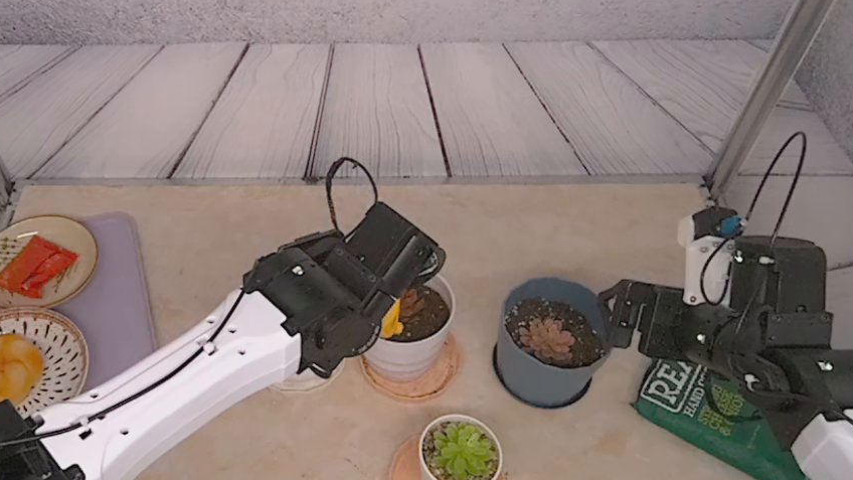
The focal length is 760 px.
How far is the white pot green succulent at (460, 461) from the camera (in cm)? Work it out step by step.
Actual span ~ 9.3 cm
Edge pixels: (417, 461), (502, 461)
Apparent span = 502 - 417 = 85 px
Distance = focal length * actual span / apparent span = 760 * 9.3 / 85 = 83.2 cm
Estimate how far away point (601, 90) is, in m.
1.141
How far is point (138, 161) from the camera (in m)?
1.249
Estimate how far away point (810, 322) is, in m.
0.581
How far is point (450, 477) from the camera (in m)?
0.825
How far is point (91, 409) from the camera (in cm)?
47.4
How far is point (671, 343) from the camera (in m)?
0.705
